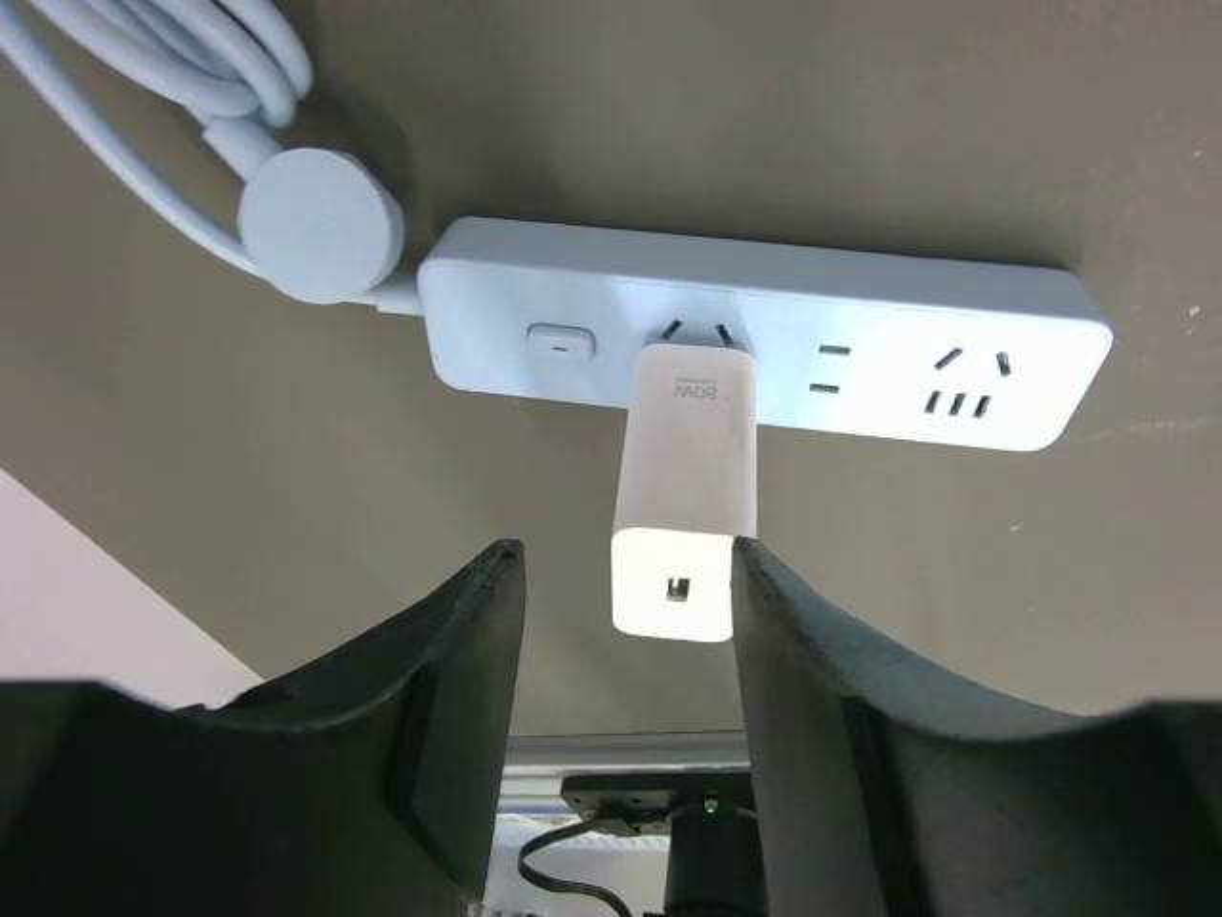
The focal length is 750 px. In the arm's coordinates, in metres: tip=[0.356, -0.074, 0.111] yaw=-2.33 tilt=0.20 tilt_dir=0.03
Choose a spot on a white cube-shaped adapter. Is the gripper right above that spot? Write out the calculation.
White cube-shaped adapter: at (684, 501)
Going straight down, the gripper lands at: (634, 509)
Gap right in the image: about 0.011 m
Gap up in the image: about 0.000 m
Image right, in the arm's axes = (cos(yaw), sin(yaw)) = (cos(-2.33), sin(-2.33)) = (-0.688, -0.725)
Image up, in the arm's axes = (-sin(yaw), cos(yaw)) = (0.725, -0.688)
Move = gap right * image right + gap up * image up = 0.011 * (-0.688, -0.725) + 0.000 * (0.725, -0.688) = (-0.008, -0.008) m
Target = tip + move = (0.356, -0.074) + (-0.008, -0.008) = (0.348, -0.082) m
Length of the move = sqrt((-0.008)^2 + (-0.008)^2) = 0.011 m
Lined up (within 0.02 m)? 0.011 < 0.02, so yes
